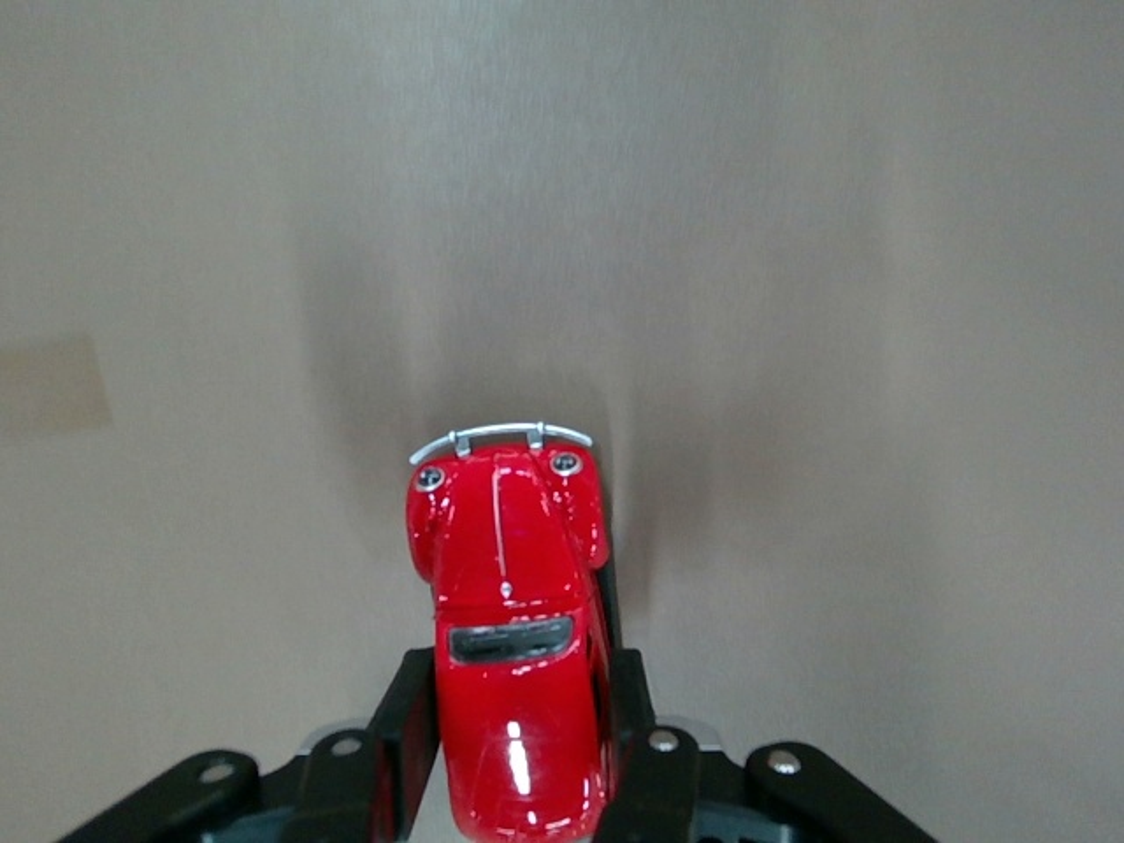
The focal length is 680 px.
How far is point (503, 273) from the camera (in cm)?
16.2
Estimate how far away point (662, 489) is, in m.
0.17
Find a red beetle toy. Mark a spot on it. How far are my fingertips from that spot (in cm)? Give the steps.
Where the fingertips would meet: pixel (524, 686), depth ≈ 16.4 cm
Red beetle toy: pixel (504, 518), depth ≈ 14.3 cm
Forward = object depth - fingertip depth = 14.3 - 16.4 = -2.1 cm
Right of the fingertips ≈ -0.3 cm
Down from the fingertips ≈ -4.3 cm
Straight-line distance = √(forward² + right² + down²) = √((-2.1)² + (-0.3)² + (-4.3)²) = 4.8 cm
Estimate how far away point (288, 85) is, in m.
0.16
